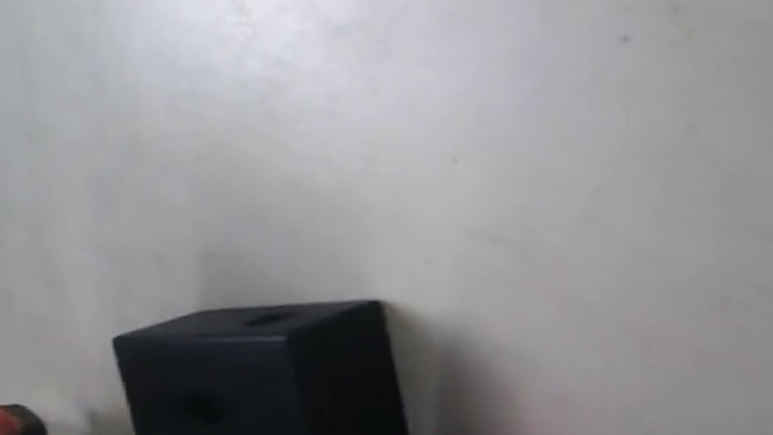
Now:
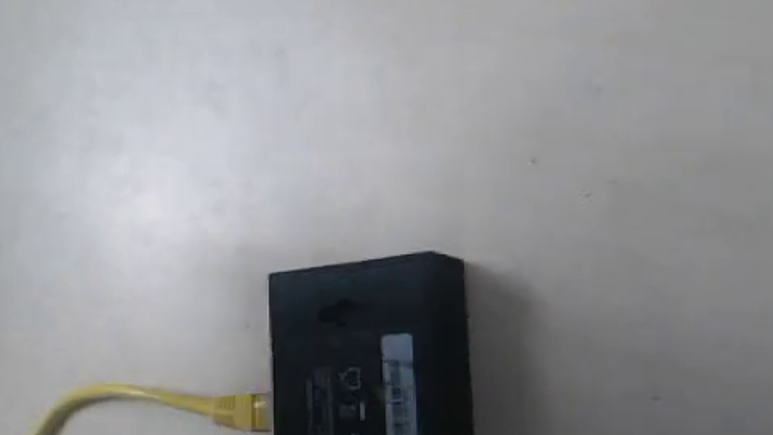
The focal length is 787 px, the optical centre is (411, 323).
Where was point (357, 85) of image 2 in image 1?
out of view
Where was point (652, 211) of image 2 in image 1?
[731, 68]
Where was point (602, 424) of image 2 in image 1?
out of view
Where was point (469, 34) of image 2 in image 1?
out of view
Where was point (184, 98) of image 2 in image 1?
out of view
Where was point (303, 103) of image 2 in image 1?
out of view
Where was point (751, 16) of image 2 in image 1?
out of view
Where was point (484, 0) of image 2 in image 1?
out of view
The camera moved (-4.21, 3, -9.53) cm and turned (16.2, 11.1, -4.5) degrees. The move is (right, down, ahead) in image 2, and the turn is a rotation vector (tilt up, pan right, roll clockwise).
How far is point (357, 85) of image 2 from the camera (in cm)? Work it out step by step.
Match in image 1: out of view, so can't triangulate
Estimated depth ≈ 25.5 cm
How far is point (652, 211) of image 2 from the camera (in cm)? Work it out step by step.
Match in image 1: (731, 68)
Lens distortion: small
Corrected for the turn = (731, 68) rotated by (-16.2, -11.1, 4.5) degrees = (563, 324)
Disparity in y = 324 − 211 = 113 px
Pixels from centre = 324 − 323 = 1 px
Depth = (focal length × move down − pixels from centre × move ahead) ÷ disparity = (787 × 3 − 1 × (-9.53)) ÷ 113 = (2361 − (-9.53)) ÷ 113 = 2370.53 ÷ 113 = 21.0 cm
